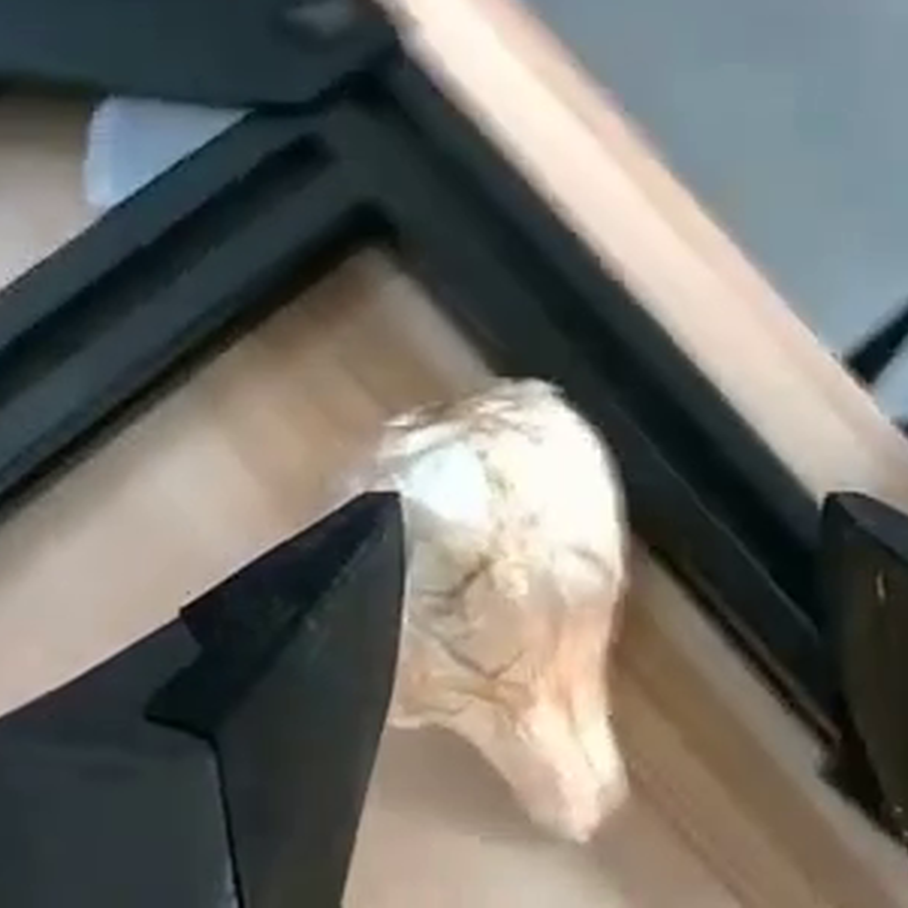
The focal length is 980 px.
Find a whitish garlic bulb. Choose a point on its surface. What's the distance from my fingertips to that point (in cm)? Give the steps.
Where the fingertips would meet: at (625, 544), depth ≈ 11.0 cm
Whitish garlic bulb: at (505, 574), depth ≈ 12.1 cm
Forward = object depth − fingertip depth = 12.1 − 11.0 = 1.1 cm
Right of the fingertips ≈ -1.4 cm
Down from the fingertips ≈ 0.6 cm
Distance = √(forward² + right² + down²) = √(1.1² + (-1.4)² + 0.6²) = 1.9 cm
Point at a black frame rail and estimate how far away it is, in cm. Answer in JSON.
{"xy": [559, 339], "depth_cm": 15.0}
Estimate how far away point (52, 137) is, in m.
0.155
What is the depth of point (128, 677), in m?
0.065
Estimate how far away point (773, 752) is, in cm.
15.7
